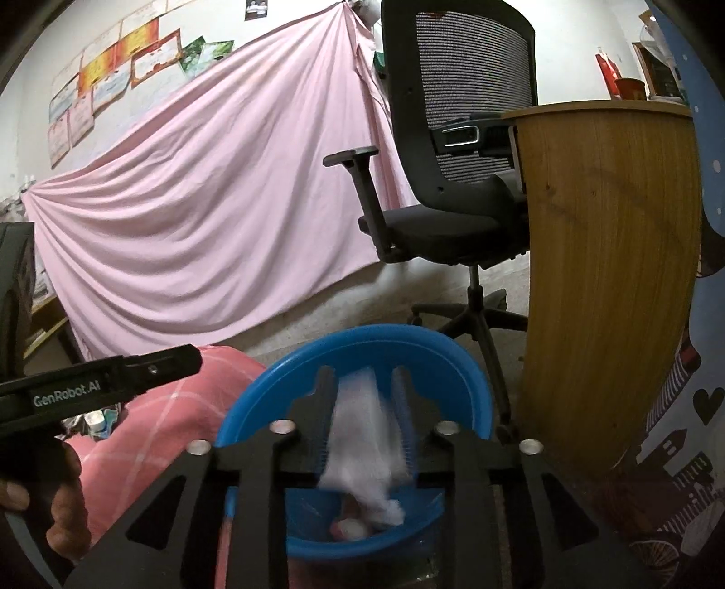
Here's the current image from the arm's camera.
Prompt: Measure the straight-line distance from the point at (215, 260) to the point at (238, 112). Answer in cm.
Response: 57.0

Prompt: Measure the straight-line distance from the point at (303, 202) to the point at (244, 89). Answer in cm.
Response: 51.7

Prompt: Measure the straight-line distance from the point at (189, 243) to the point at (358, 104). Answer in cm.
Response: 82.3

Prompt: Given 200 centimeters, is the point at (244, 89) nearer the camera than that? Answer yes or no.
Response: Yes

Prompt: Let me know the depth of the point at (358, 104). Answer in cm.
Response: 84.3

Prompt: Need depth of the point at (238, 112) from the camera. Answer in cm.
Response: 76.0

